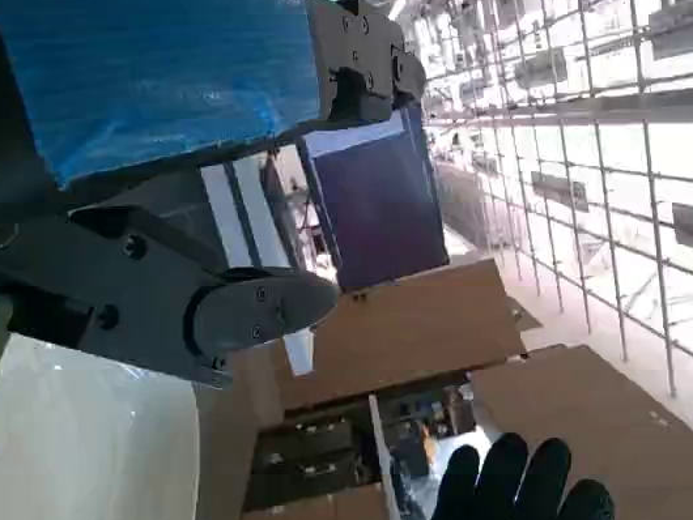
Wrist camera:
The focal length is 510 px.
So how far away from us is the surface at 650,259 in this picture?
Roughly 334 centimeters.
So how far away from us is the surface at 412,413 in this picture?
Roughly 349 centimeters.
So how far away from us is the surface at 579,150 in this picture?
Roughly 393 centimeters.
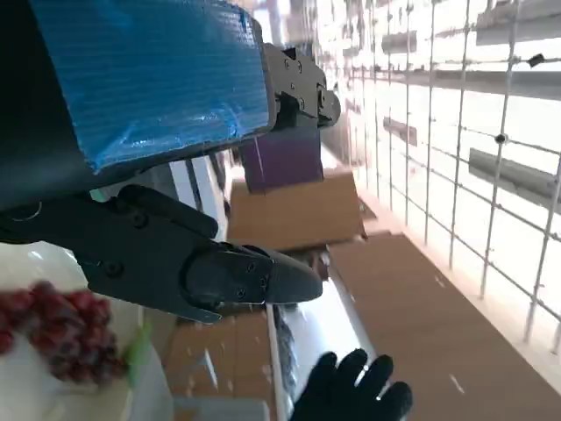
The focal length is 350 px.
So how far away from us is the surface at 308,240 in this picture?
Roughly 428 centimeters.
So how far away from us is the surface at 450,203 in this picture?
Roughly 347 centimeters.
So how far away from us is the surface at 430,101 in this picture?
Roughly 355 centimeters.
